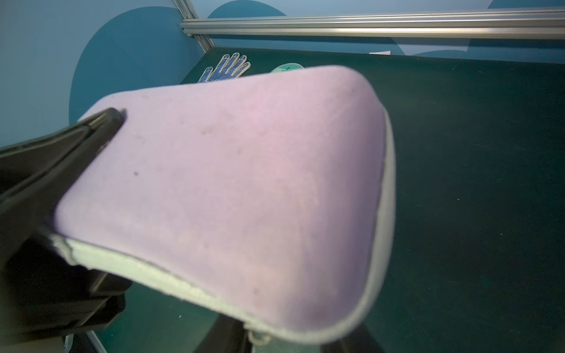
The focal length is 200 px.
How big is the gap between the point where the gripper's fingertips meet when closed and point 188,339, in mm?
316

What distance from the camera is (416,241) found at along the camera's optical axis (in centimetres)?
28.4

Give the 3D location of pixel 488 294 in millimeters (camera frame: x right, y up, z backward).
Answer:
(249, -144, -239)

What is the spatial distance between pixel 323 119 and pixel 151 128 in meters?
0.092

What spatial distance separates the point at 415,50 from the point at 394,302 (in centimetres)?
47.7

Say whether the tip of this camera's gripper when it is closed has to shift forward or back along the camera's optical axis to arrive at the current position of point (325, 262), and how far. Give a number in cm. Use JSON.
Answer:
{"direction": "back", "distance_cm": 4.2}

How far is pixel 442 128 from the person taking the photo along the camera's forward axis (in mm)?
356

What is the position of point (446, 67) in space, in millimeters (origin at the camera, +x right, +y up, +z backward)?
(348, 197, -418)

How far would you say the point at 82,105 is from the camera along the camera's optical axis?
0.524m

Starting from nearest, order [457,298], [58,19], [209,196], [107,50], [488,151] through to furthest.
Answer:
[209,196]
[457,298]
[488,151]
[58,19]
[107,50]

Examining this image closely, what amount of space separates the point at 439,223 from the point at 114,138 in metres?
0.378

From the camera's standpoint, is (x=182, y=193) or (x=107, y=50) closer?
(x=182, y=193)

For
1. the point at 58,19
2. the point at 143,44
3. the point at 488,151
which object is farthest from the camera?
the point at 143,44

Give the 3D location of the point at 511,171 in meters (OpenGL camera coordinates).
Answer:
(0.343, -0.006, -0.296)

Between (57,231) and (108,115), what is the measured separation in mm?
58

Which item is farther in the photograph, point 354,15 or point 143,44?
point 143,44

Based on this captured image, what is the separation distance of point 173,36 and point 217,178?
0.798 m

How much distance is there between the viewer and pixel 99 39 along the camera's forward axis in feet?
1.709

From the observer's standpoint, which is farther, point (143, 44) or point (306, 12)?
point (143, 44)

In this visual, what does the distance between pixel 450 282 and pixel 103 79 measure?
85.2 cm

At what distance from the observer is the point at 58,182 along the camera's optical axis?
9.2 cm

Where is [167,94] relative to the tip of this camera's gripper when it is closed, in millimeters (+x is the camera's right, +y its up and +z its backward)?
(-68, 90, -20)

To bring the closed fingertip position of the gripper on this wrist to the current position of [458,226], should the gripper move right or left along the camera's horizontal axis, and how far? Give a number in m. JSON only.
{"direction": "right", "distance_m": 0.248}

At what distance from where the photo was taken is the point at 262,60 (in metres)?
0.616

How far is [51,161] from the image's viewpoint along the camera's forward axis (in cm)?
9.8

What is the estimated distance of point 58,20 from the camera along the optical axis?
17.94 inches

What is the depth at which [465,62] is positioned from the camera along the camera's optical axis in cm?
41.0
